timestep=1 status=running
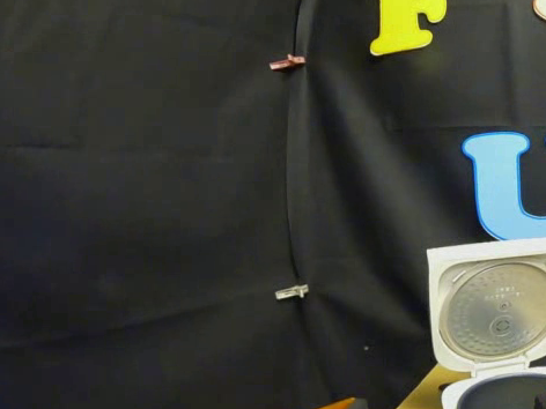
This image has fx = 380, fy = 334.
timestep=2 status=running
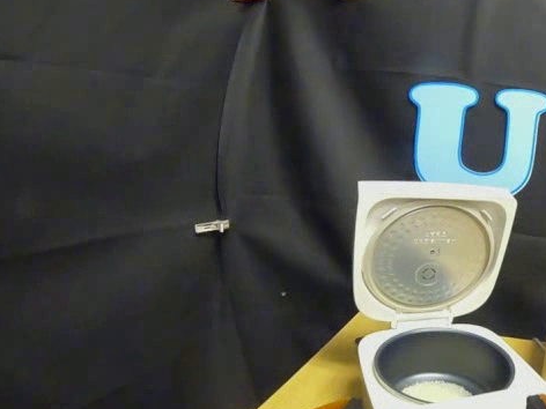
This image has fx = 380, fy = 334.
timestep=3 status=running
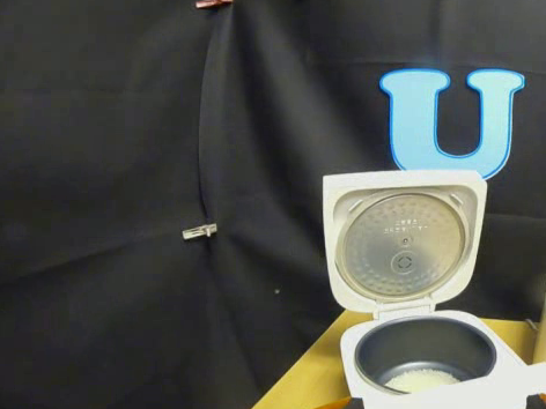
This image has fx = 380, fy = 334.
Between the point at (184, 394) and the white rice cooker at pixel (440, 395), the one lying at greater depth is the point at (184, 394).
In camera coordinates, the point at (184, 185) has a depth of 99.6 centimetres.
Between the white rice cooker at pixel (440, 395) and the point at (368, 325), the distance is 23.3 centimetres.
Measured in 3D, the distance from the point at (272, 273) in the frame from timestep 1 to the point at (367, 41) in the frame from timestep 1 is 78.7 centimetres.
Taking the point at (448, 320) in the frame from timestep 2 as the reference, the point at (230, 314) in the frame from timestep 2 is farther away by 53.1 centimetres.
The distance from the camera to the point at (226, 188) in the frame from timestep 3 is 106.0 centimetres.
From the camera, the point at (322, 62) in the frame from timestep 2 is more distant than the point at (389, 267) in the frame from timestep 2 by 39.8 centimetres.
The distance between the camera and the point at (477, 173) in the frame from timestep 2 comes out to 73.8 centimetres.
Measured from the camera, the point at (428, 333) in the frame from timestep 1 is 87.1 centimetres away.
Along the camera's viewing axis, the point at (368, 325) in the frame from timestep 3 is 54.7 centimetres out.
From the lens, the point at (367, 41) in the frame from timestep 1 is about 97.1 centimetres away.
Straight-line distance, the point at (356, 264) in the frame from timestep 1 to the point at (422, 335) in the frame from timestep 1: 29.2 centimetres.
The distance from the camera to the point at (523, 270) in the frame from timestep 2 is 69.1 centimetres.
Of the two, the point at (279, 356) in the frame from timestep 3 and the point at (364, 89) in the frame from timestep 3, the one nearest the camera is the point at (364, 89) in the frame from timestep 3.
